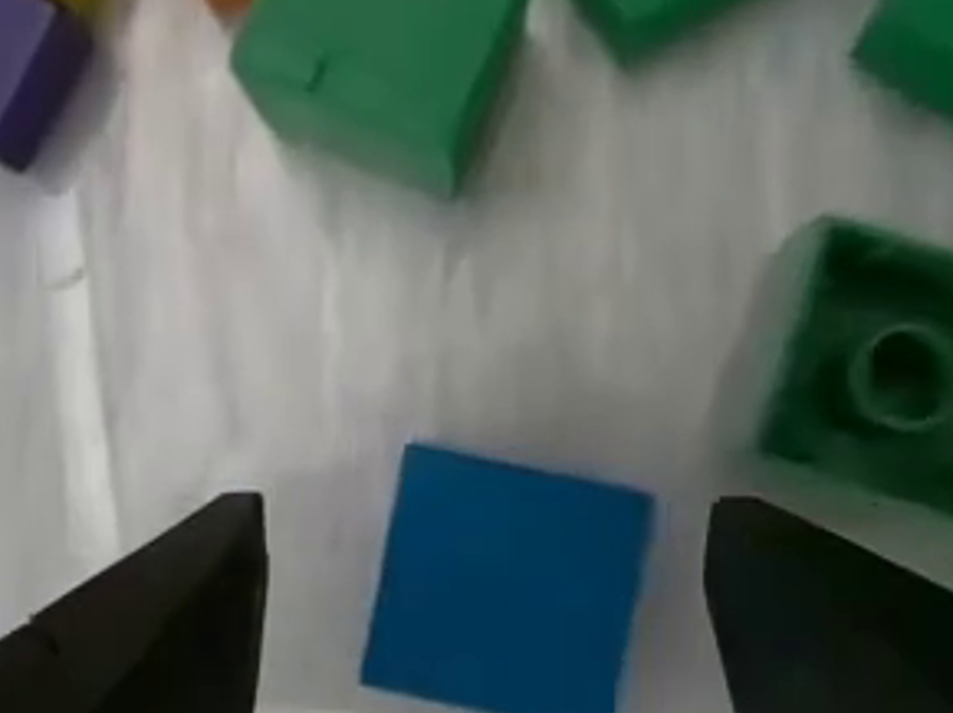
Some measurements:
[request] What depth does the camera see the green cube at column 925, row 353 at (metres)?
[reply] 0.129
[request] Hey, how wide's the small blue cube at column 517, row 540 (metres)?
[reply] 0.029
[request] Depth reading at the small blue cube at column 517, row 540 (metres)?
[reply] 0.125
